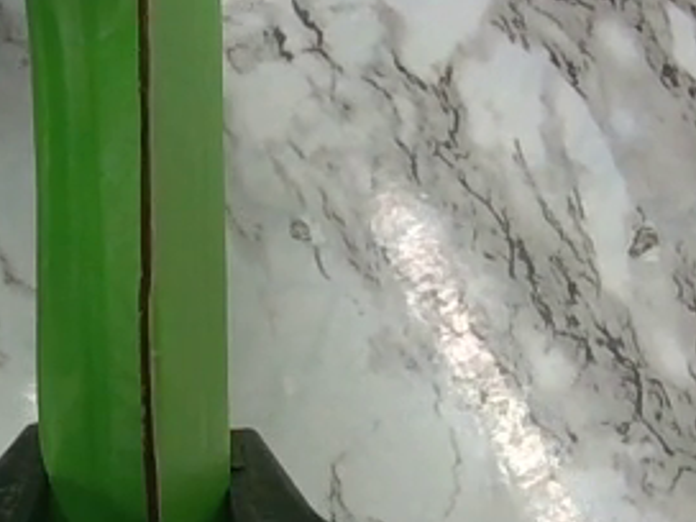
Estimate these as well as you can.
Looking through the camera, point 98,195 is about 4.4 inches away.
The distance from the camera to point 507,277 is 8.4 inches.
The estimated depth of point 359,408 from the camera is 8.4 inches.
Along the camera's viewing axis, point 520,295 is 8.5 inches out.
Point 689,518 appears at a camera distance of 8.9 inches.
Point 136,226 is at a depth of 4.4 inches.
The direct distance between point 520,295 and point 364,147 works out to 1.8 inches.
